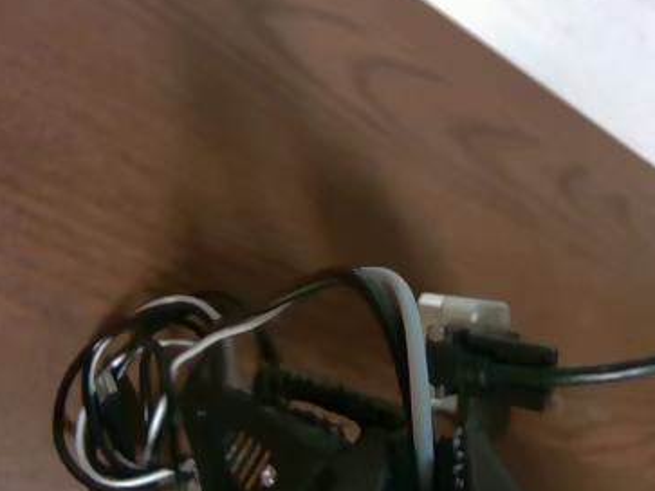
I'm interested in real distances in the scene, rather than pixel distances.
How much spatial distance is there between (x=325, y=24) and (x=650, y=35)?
286 millimetres

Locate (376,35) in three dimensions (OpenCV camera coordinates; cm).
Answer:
(4.1, -17.2, 48.2)

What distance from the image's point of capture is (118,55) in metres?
0.38

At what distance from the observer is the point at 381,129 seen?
465 mm

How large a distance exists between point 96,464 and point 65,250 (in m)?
0.12

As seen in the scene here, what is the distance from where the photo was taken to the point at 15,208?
339 mm

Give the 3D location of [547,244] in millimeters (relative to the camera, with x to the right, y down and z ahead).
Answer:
(208, -1, 530)

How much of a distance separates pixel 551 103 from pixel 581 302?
0.21 meters

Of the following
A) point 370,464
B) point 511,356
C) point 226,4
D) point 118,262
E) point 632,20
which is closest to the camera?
point 370,464

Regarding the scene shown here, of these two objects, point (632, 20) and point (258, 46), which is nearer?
point (258, 46)

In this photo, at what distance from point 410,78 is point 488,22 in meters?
0.10

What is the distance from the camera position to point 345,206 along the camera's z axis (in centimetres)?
43.5

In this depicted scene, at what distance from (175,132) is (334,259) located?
131 millimetres

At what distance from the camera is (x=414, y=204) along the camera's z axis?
46.5 centimetres

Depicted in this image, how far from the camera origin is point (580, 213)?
22.16 inches

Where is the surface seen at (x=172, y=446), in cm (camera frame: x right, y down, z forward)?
(-8.2, 10.9, 33.3)

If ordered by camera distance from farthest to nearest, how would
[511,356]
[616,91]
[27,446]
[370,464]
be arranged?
[616,91] → [27,446] → [511,356] → [370,464]

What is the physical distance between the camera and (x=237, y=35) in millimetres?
423

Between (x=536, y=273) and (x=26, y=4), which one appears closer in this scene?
(x=26, y=4)

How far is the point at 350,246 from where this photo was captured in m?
0.43

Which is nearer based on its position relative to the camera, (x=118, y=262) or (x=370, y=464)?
(x=370, y=464)

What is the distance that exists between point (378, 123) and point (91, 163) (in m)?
0.21

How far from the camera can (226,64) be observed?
414 mm
